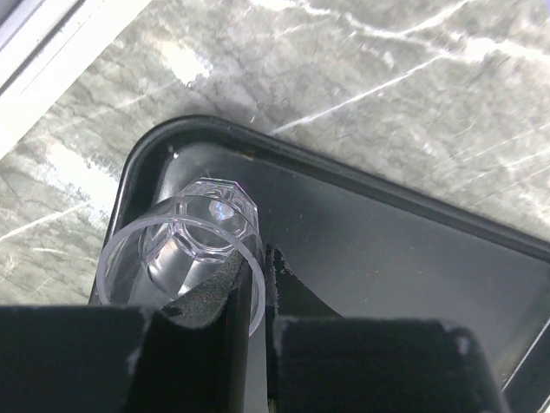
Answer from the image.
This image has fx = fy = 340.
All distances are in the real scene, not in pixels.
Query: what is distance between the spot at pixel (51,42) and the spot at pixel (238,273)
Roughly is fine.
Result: 0.15 metres
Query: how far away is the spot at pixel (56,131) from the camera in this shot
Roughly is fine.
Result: 0.17 metres
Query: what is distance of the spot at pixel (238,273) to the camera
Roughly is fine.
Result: 0.10 metres
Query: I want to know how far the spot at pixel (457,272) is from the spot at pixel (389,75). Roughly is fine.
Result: 0.14 metres
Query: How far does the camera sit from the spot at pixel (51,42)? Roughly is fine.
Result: 0.16 metres
